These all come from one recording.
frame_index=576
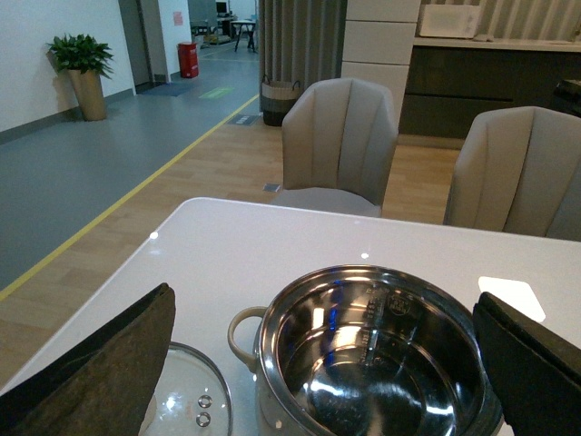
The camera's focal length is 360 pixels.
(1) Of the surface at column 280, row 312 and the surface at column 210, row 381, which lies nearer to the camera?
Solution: surface at column 280, row 312
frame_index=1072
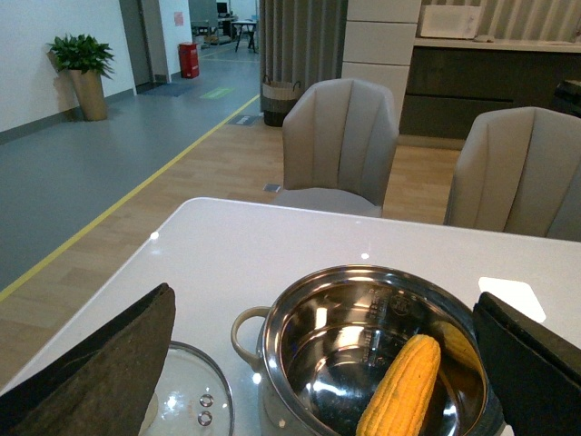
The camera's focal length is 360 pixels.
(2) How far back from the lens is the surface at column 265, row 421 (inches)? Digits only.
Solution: 15.1
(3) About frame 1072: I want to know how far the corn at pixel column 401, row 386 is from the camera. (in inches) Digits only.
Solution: 13.2
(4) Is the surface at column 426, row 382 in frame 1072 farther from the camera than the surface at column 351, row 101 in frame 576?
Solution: No.
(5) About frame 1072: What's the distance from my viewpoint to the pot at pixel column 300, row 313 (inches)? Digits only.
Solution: 16.5
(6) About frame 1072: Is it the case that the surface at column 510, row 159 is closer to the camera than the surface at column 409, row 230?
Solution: No.
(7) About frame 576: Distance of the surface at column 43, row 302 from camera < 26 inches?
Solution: No.
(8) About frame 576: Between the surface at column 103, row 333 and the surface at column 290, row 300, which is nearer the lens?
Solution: surface at column 103, row 333
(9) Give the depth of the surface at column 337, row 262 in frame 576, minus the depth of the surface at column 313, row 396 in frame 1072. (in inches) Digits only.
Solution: 10.9
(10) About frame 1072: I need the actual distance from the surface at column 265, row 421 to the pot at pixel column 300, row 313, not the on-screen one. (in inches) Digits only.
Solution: 4.6
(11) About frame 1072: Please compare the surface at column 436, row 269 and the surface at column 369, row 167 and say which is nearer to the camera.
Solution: surface at column 436, row 269
